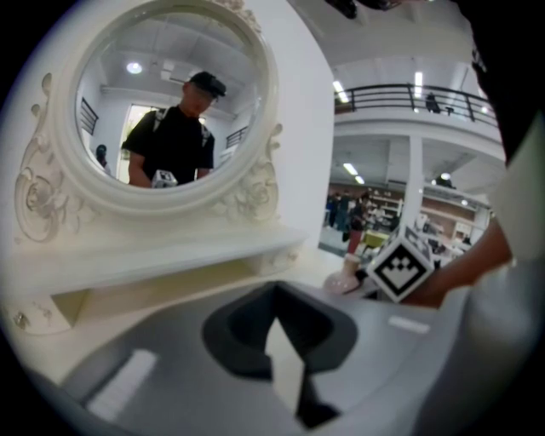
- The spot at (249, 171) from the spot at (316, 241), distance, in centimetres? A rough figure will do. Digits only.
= 70
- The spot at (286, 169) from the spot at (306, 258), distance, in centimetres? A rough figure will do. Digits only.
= 31
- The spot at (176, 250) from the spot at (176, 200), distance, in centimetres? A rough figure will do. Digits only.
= 9
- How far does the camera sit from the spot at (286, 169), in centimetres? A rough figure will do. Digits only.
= 43
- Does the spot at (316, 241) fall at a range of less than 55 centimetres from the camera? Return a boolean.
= False
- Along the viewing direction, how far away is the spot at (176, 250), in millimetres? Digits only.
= 183
